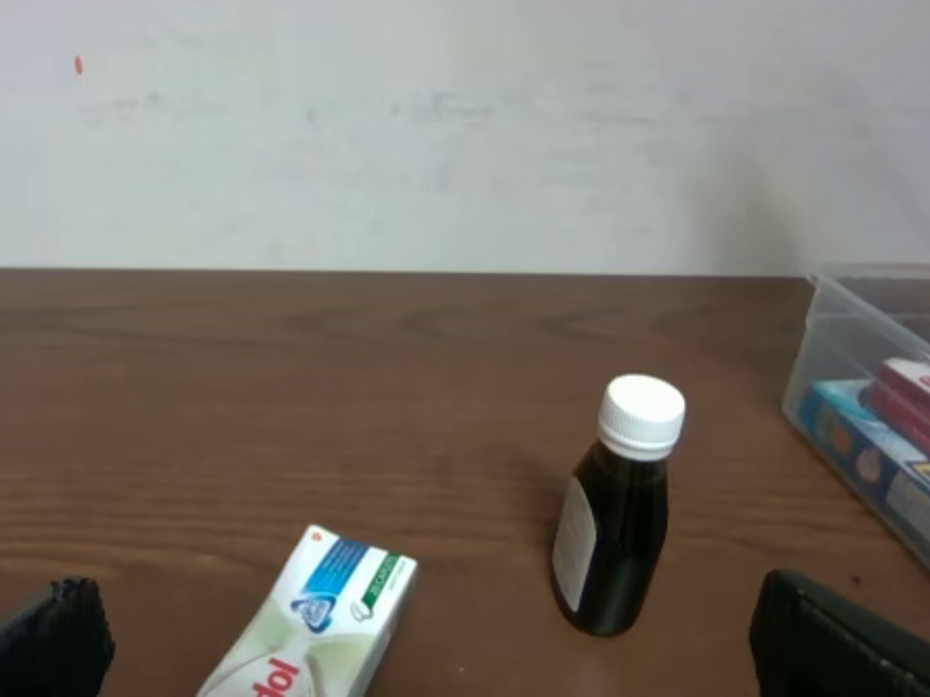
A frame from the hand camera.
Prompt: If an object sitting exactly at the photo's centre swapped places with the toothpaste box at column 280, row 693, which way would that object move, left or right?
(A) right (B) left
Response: (B) left

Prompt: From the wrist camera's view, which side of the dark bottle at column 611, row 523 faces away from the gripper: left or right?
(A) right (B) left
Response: (A) right

